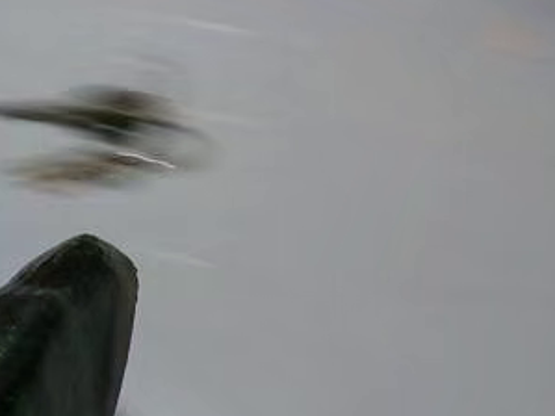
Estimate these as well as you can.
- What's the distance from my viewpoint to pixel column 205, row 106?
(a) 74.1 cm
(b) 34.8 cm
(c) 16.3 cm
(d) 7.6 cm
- (b)
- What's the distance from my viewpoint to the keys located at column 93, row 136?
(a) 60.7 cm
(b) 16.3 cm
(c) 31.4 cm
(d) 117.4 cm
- (c)
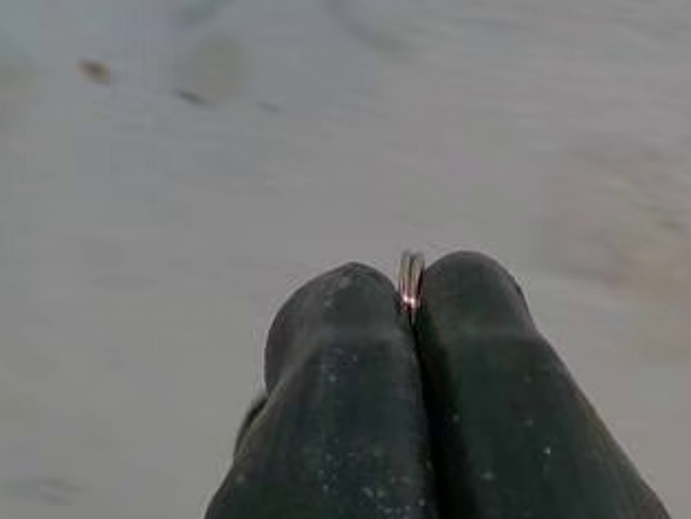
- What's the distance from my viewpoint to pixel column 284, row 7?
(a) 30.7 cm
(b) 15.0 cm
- (a)
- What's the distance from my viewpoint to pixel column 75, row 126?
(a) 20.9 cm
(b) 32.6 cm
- (b)
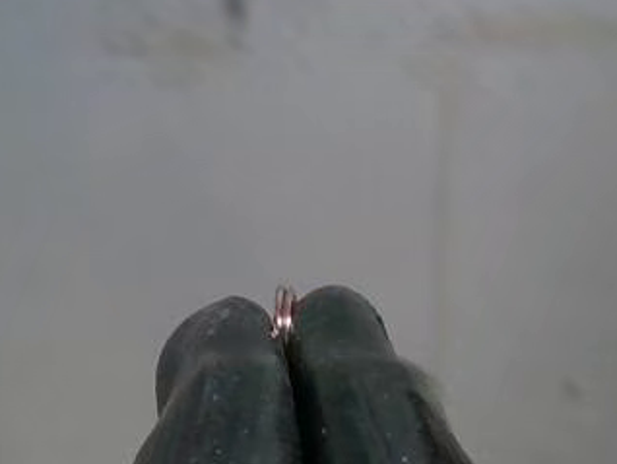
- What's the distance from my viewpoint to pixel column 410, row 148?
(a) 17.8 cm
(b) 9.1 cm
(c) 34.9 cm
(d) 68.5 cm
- (d)
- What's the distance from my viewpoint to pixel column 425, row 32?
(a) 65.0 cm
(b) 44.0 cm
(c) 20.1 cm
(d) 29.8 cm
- (a)
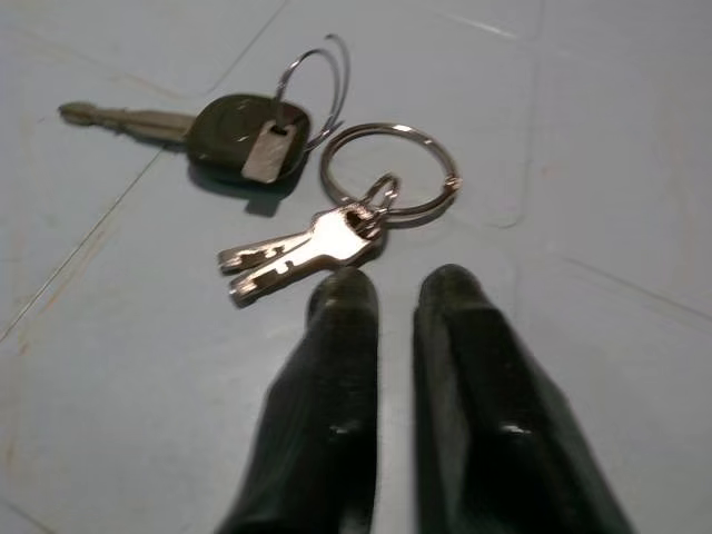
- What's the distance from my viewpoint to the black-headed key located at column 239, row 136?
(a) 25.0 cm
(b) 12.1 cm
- (b)
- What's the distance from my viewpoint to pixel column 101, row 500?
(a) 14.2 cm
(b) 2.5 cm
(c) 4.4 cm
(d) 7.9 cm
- (d)
